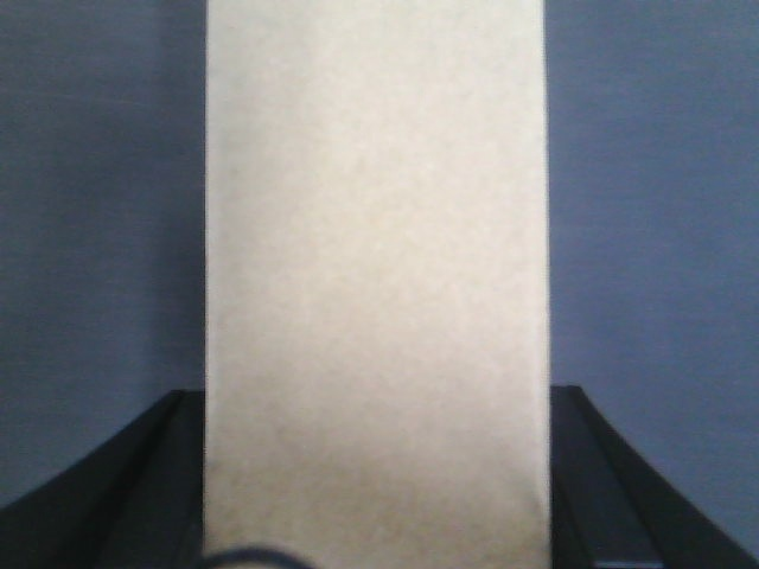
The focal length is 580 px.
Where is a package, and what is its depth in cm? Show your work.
Position in the image: (374, 261)
Opposite edges: (206, 284), (548, 284)
Apparent size = 548 - 206 = 342 px
Actual size ~ 5.3 cm
Distance from the camera = focal length * actual size / apparent size = 580 * 5.3 / 342 = 9.0 cm
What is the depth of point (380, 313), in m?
0.089
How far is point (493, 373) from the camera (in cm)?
8.7
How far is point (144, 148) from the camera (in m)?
0.273
